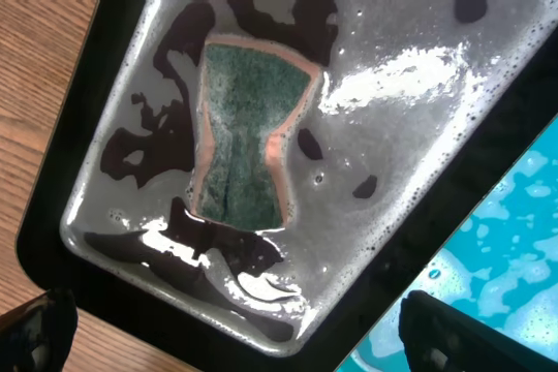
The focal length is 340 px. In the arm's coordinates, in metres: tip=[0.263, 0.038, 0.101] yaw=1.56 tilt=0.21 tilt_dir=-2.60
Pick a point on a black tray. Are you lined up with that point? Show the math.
Black tray: pixel (534, 98)
Where the gripper would land: (254, 211)
Error right in the picture ≈ 0.121 m
Error up in the picture ≈ 0.056 m
Picture right, in the arm's axes = (cos(yaw), sin(yaw)) = (cos(1.56), sin(1.56)) = (0.011, 1.000)
Picture up, in the arm's axes = (-sin(yaw), cos(yaw)) = (-1.000, 0.011)
Move = error right × picture right + error up × picture up = 0.121 × (0.011, 1.000) + 0.056 × (-1.000, 0.011) = (-0.055, 0.122) m
Target = tip + move = (0.263, 0.038) + (-0.055, 0.122) = (0.208, 0.160) m
Distance to move = √((-0.055)² + 0.122²) = 0.134 m
Lined up (within 0.02 m)? 0.134 ≥ 0.02, so no
